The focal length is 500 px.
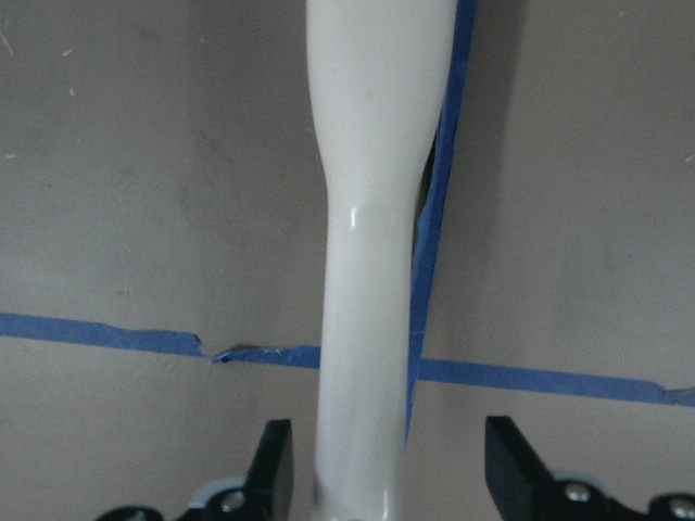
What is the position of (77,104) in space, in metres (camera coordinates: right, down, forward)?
(-0.097, -0.056, 0.179)

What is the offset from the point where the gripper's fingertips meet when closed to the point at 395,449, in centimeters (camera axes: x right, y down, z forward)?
(0.0, -0.7, -2.4)

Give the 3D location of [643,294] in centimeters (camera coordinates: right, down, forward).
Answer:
(11.5, 1.3, 19.7)

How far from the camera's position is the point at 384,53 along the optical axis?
122 millimetres

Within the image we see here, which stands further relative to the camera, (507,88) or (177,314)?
(177,314)

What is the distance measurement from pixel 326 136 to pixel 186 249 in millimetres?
86

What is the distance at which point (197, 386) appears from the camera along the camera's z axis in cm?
20.6

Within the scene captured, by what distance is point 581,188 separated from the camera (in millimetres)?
186

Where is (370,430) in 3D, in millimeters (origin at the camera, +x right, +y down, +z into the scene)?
(6, 45, 135)

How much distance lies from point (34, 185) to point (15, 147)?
15mm

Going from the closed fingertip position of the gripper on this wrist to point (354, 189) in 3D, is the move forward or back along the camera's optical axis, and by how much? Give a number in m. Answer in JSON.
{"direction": "back", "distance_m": 0.029}

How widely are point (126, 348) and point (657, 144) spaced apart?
0.711ft

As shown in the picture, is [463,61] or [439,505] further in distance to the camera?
[439,505]

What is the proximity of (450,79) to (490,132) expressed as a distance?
24 millimetres

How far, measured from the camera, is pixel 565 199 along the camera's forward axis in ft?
0.614

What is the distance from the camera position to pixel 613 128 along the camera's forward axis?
7.13 inches

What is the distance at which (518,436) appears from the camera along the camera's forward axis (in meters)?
0.138

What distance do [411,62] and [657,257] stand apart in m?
0.133

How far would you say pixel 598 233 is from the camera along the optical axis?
0.191 meters

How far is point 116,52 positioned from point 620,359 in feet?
0.732

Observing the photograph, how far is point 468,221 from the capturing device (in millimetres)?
189

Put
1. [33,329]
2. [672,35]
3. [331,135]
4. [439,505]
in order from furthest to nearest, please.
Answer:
[439,505]
[33,329]
[672,35]
[331,135]

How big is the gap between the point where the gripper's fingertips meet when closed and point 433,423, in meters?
0.055

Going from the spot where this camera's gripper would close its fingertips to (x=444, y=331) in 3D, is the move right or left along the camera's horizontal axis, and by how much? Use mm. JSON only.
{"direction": "right", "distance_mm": 26}

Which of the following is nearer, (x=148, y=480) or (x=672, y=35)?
(x=672, y=35)

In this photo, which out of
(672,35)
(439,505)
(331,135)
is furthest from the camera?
(439,505)

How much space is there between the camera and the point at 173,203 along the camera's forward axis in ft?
0.615
